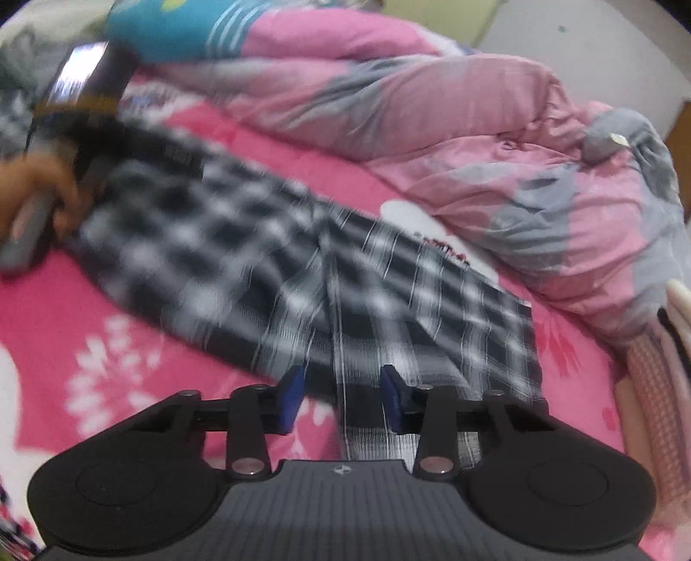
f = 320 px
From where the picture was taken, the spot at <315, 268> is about 0.289 m away.
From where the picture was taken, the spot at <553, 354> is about 0.362 m away.
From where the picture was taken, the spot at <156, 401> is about 0.156 m away.
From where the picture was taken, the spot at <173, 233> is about 0.245 m away.
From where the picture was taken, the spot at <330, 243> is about 0.323 m away.
